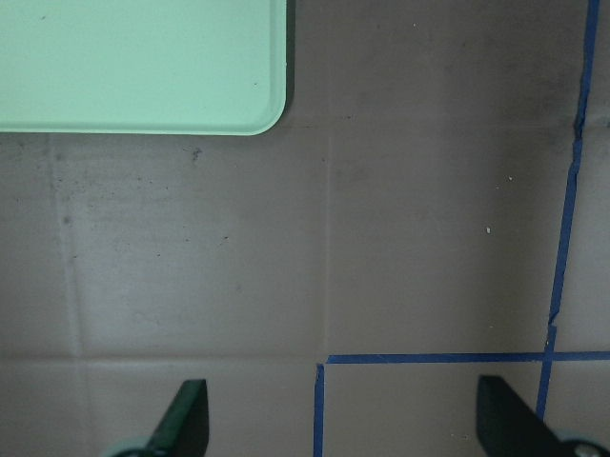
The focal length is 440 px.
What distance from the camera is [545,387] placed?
46.7cm

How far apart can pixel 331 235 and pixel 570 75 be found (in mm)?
261

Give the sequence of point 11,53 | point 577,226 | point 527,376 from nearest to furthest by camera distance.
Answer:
point 11,53 → point 577,226 → point 527,376

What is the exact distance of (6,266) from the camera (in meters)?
0.42

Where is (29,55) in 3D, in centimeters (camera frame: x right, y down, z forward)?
(-24.3, -14.7, 37.7)

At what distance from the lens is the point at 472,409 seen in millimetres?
471

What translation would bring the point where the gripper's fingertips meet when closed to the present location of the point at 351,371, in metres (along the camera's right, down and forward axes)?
(0.031, 0.092, 0.296)

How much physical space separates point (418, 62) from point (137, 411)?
0.44 m

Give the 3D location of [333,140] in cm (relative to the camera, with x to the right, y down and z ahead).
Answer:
(2.0, -7.8, 40.3)

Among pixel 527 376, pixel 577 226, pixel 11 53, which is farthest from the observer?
pixel 527 376

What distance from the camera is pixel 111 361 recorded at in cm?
44.6

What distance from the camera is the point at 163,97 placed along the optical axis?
1.278 ft

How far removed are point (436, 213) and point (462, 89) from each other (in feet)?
0.38

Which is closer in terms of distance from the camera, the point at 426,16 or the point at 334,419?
the point at 426,16

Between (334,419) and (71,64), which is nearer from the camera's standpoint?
(71,64)

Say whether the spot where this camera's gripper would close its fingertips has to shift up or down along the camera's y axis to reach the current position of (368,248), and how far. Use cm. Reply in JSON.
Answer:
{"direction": "up", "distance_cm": 3.7}

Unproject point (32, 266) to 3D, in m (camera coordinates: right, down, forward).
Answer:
(-0.267, 0.039, 0.421)

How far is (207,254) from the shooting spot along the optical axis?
0.42 meters

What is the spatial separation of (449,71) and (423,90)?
28 millimetres

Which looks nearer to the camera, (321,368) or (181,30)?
(181,30)

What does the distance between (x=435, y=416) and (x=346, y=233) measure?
0.740 ft

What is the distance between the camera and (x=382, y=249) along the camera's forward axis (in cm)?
42.8

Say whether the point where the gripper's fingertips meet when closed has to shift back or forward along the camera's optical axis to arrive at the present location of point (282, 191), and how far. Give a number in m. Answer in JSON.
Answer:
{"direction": "forward", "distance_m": 0.252}

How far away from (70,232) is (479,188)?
1.278 ft

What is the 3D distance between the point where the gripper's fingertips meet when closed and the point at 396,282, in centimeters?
28.6

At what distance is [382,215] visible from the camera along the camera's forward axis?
420 mm

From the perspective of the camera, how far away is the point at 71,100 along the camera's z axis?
15.24 inches
